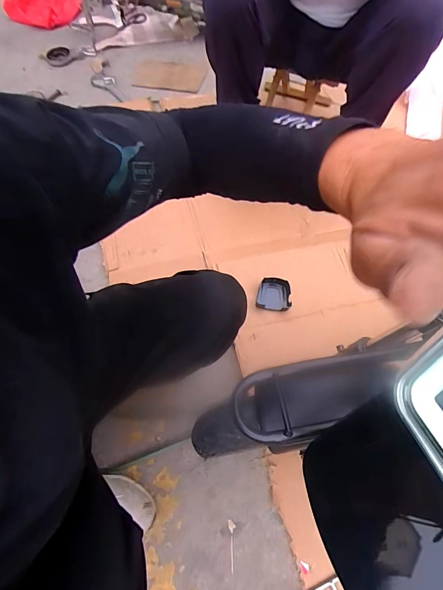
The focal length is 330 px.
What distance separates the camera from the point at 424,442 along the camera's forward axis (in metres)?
0.21

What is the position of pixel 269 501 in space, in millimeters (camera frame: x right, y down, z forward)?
(98, 422, 676)

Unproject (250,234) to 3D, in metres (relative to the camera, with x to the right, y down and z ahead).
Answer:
(0.090, -0.184, 1.010)

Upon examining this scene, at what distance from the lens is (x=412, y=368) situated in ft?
0.72

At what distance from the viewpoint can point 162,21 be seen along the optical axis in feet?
5.10

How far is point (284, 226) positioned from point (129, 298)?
620 millimetres

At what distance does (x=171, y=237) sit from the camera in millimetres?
966

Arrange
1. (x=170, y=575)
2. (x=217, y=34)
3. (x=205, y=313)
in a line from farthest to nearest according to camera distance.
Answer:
(x=217, y=34), (x=170, y=575), (x=205, y=313)

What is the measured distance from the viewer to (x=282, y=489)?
0.68m

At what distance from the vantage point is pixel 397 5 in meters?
0.67

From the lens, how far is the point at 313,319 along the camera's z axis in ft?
2.89

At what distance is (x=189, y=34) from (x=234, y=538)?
1.92m

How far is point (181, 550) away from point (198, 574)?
5.2cm

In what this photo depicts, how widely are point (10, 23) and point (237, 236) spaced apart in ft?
5.79

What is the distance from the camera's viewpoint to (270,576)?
64.3cm

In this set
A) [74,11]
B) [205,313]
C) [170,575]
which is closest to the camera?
[205,313]

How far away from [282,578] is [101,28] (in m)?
2.15

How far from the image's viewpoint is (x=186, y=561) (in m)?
0.64

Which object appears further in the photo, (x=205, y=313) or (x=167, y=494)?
(x=167, y=494)

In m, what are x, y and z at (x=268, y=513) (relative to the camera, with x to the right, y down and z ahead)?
(0.095, 0.442, 0.668)

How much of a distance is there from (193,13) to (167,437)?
169.4cm

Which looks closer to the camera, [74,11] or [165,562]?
[165,562]

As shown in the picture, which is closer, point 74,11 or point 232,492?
point 232,492
